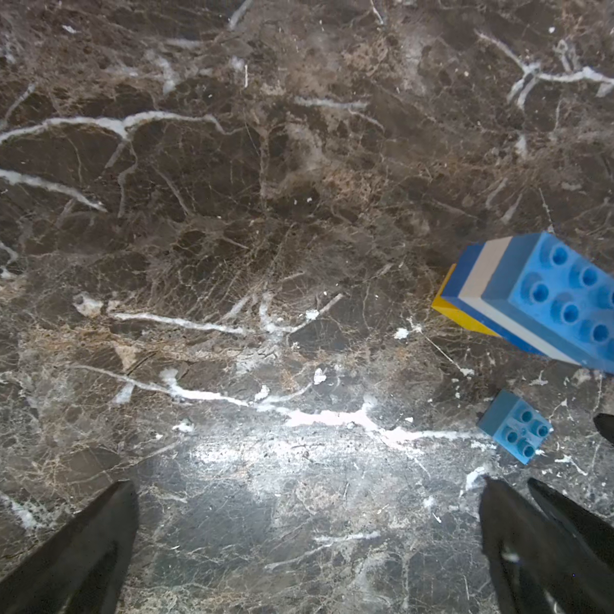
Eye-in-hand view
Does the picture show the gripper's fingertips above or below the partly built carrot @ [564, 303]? below
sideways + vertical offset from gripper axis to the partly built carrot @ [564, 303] 10.4 centimeters right, 2.7 centimeters up
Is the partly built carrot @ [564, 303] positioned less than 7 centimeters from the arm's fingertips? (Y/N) N
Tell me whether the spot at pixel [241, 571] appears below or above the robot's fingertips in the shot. below
